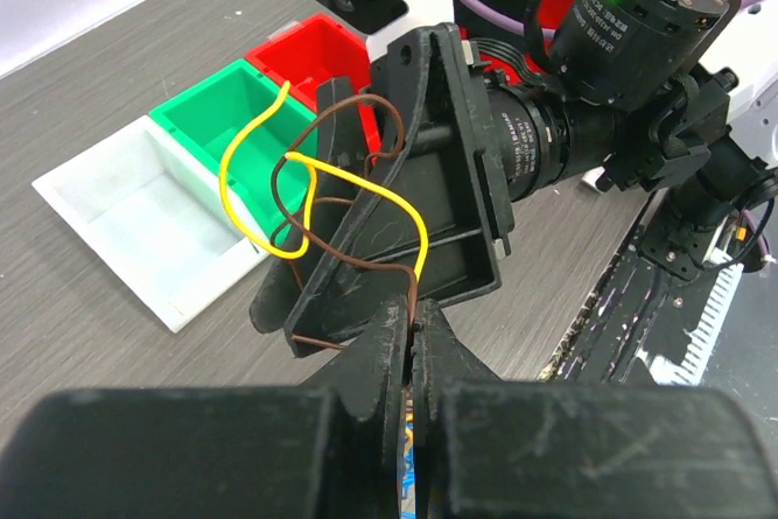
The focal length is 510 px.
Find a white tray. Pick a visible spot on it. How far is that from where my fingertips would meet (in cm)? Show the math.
Where the fingertips would meet: at (406, 302), depth ≈ 14.9 cm
White tray: at (132, 191), depth ≈ 53.7 cm
Forward = object depth - fingertip depth = 53.7 - 14.9 = 38.8 cm
Right of the fingertips ≈ -30.0 cm
Down from the fingertips ≈ -7.2 cm
Distance = sqrt(forward^2 + right^2 + down^2) = sqrt(38.8^2 + (-30.0)^2 + (-7.2)^2) = 49.6 cm
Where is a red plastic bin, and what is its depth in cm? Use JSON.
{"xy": [317, 53], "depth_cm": 63.2}
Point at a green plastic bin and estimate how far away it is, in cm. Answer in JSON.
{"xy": [203, 116], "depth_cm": 54.8}
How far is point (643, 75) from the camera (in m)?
0.213
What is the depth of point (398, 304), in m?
0.133
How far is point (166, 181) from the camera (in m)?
0.551
